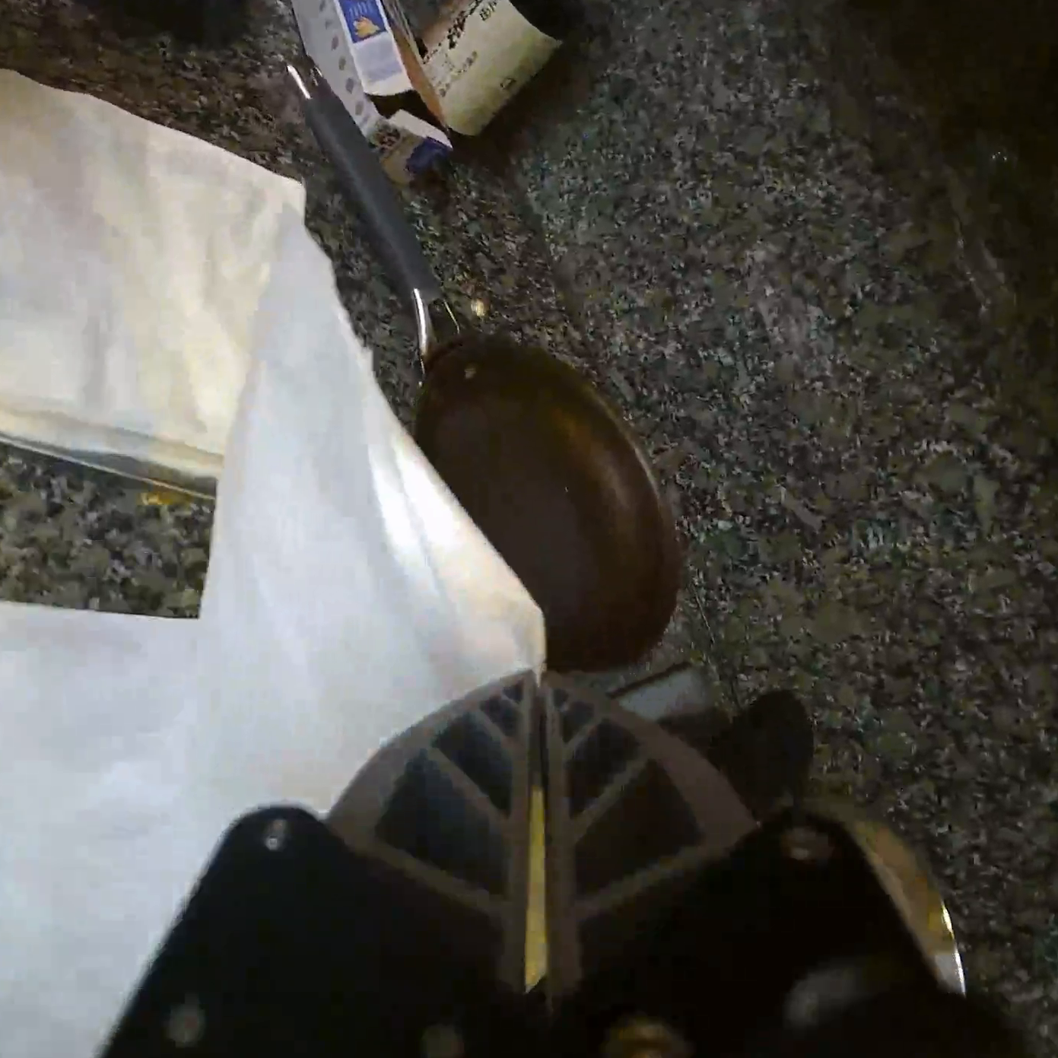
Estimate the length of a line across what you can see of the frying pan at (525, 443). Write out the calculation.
Actual size ~ 38.3 cm
Opposite edges: (307, 72), (650, 648)
Size in the image = sqrt((650 - 307)**2 + (648 - 72)**2) = 670 px
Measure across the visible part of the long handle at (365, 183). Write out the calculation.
Actual size ~ 15.5 cm
Opposite edges: (307, 67), (430, 315)
Size in the image = sqrt((430 - 307)**2 + (315 - 67)**2) = 277 px
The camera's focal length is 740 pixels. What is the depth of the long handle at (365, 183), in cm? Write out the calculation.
Distance = focal length * actual size / size in the image = 740 * 15.5 / 277 = 41.4 cm
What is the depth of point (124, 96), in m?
0.384
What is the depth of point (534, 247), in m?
0.608
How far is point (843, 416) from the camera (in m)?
0.469
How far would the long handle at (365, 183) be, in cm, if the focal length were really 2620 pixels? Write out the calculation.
Distance = focal length * actual size / size in the image = 2620 * 15.5 / 277 = 146.6 cm
